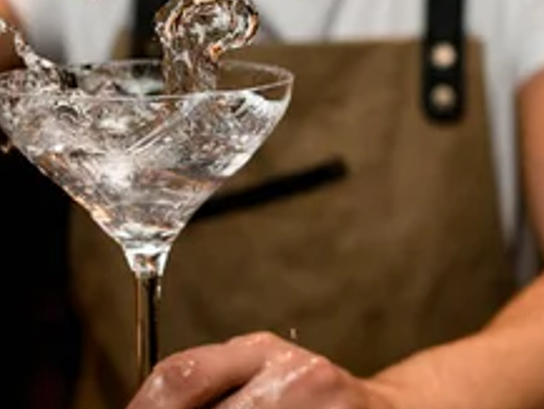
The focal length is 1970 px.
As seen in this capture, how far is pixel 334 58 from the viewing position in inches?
77.6

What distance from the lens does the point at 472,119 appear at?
6.53 feet

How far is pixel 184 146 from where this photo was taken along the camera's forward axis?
48.0 inches

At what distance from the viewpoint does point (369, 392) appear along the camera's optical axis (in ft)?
4.44

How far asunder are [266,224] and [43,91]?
726mm

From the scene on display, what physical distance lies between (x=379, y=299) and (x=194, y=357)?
2.41ft

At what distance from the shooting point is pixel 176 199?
1.26 metres

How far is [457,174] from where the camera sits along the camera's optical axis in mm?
1991

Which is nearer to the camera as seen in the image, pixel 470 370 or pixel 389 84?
pixel 470 370

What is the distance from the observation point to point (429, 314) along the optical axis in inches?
77.7

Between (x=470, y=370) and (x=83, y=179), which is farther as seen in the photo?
(x=470, y=370)

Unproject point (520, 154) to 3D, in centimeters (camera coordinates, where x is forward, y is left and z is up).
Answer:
(197, -25, 5)

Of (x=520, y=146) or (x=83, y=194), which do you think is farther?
(x=520, y=146)

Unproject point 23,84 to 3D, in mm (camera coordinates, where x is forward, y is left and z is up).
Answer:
(1303, 165, 80)

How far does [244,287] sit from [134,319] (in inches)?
4.7

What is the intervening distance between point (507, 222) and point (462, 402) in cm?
59

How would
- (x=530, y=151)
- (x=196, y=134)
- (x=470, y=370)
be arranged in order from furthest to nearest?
(x=530, y=151) > (x=470, y=370) > (x=196, y=134)

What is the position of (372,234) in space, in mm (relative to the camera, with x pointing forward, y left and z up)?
(1977, -100, -30)

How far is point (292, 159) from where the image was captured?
6.53ft

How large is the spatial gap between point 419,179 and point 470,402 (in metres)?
0.53

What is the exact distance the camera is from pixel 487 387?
4.98 feet

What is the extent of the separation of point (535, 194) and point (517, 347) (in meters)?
0.34

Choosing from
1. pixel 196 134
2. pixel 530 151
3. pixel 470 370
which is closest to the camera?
pixel 196 134
